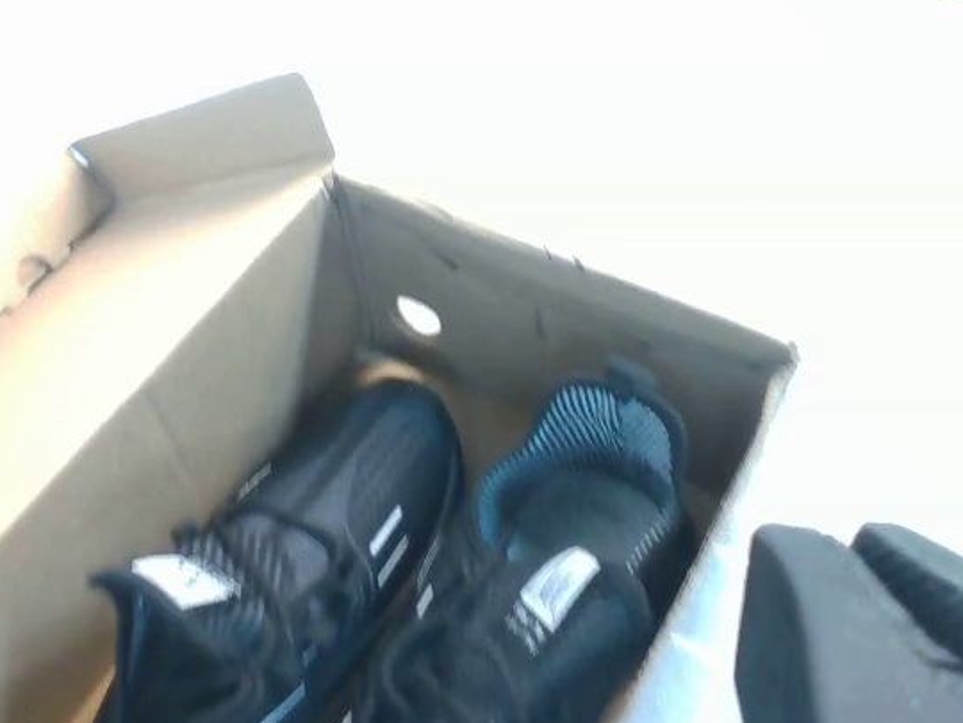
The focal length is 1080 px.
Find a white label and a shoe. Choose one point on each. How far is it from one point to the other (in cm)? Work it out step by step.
White label: pixel (560, 581), depth ~ 38.9 cm
Shoe: pixel (243, 622), depth ~ 38.8 cm
Difference in the image plane ~ 11.5 cm
Depth difference = 38.9 - 38.8 = 0.1 cm
Distance = sqrt(difference in the image plane**2 + depth difference**2) = sqrt(11.5**2 + 0.1**2) = 11.5 cm
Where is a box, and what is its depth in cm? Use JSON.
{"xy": [232, 281], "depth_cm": 43.8}
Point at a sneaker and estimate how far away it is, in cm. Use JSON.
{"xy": [489, 693], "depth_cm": 36.8}
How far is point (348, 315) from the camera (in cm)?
53.3
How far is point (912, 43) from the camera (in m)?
0.669
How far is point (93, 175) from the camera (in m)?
0.576
